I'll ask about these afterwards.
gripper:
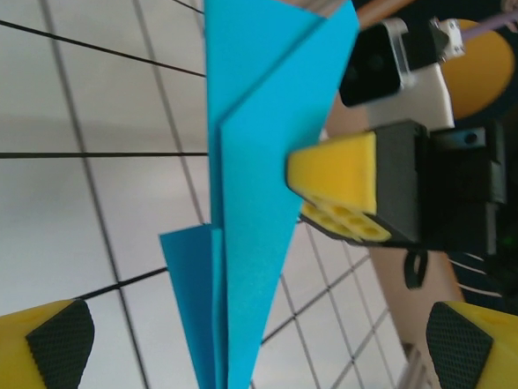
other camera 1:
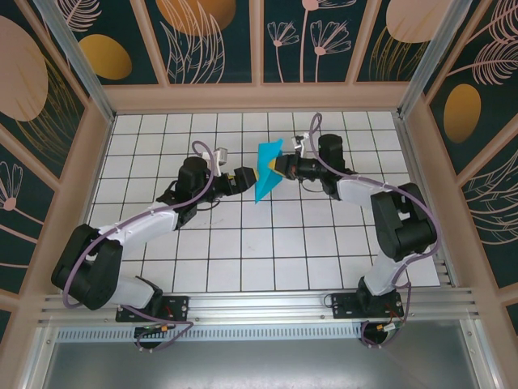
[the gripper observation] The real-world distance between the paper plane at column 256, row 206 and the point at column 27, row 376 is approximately 3.5 inches.
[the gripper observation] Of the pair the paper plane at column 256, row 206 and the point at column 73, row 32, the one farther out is the point at column 73, row 32.
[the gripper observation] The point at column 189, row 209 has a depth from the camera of 12.8 inches.
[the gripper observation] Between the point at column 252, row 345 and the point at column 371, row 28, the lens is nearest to the point at column 252, row 345.
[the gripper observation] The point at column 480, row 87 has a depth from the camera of 23.7 inches.
